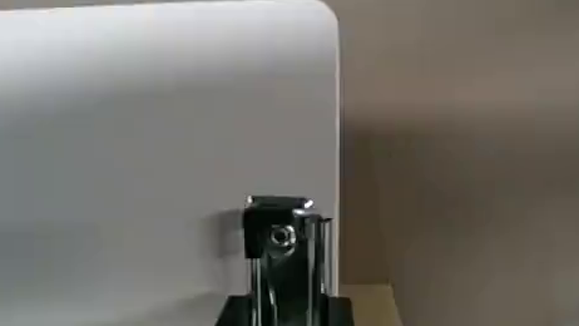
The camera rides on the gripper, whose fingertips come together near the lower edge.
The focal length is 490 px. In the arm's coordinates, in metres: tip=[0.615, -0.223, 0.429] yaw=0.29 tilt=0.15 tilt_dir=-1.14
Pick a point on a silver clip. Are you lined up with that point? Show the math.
Silver clip: pixel (282, 290)
Spot straight below the gripper: (291, 322)
Offset right in the image ≈ -0.001 m
Offset up in the image ≈ 0.016 m
Image right, in the arm's axes = (cos(yaw), sin(yaw)) = (cos(0.29), sin(0.29)) = (0.958, 0.286)
Image up, in the arm's axes = (-sin(yaw), cos(yaw)) = (-0.286, 0.958)
Move = offset right * image right + offset up * image up = -0.001 * (0.958, 0.286) + 0.016 * (-0.286, 0.958) = (-0.006, 0.015) m
Target = tip + move = (0.615, -0.223) + (-0.006, 0.015) = (0.609, -0.208) m
Distance to move = sqrt((-0.006)^2 + 0.015^2) = 0.016 m
Lined up (within 0.02 m)? 0.016 < 0.02, so yes
